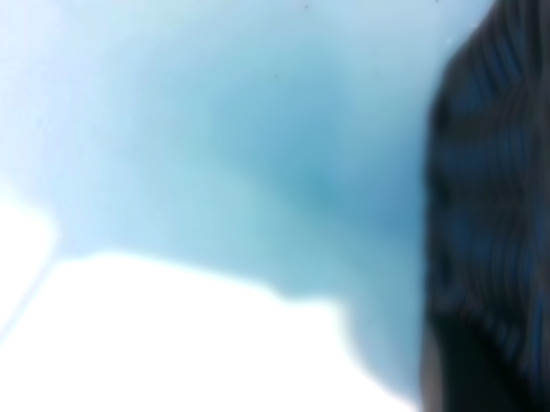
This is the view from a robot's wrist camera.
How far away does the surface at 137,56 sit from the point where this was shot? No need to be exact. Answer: The distance from the camera to the surface at 137,56 comes out to 14 cm.
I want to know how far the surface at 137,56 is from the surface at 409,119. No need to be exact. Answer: A string stretched from the surface at 137,56 to the surface at 409,119 would measure 10 cm.
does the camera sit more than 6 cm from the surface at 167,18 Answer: Yes.
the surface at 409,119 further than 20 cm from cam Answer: No.
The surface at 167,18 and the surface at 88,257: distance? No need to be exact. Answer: As the crow flies, the surface at 167,18 to the surface at 88,257 is 8 cm.
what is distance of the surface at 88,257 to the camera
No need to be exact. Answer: Looking through the camera, the surface at 88,257 is about 14 cm away.
